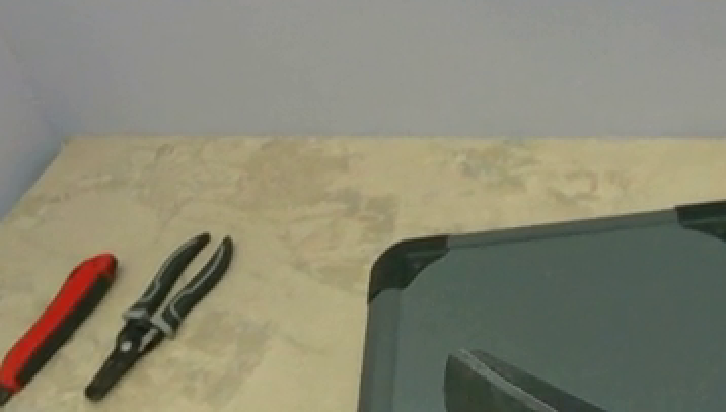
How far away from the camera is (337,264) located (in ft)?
2.291

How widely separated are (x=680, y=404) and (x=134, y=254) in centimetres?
50.6

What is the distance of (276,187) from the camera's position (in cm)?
79.8

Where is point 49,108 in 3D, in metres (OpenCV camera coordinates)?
(-0.365, -0.112, 0.979)

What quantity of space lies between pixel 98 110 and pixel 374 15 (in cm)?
38.2

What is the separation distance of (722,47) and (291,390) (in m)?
0.374

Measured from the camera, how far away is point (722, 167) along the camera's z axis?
0.661 m

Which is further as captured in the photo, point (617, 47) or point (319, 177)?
point (319, 177)

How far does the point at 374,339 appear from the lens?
49.1 centimetres

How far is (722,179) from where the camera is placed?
0.652m

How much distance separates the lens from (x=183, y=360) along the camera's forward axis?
669 mm

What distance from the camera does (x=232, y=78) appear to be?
2.730 feet

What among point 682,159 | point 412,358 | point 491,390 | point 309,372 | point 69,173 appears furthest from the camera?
point 69,173

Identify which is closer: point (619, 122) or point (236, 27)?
point (619, 122)

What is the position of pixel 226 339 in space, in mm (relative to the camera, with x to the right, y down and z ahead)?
(-106, 102, 674)

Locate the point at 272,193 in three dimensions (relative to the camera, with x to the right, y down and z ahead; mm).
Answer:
(-83, -11, 792)

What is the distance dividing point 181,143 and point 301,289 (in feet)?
0.941

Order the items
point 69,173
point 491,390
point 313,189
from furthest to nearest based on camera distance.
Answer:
point 69,173
point 313,189
point 491,390

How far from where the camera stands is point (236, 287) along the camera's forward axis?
2.339 feet

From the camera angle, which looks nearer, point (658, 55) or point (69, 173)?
point (658, 55)

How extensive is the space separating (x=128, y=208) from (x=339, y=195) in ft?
0.735

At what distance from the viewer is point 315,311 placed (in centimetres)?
67.0

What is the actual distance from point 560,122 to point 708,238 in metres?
0.262
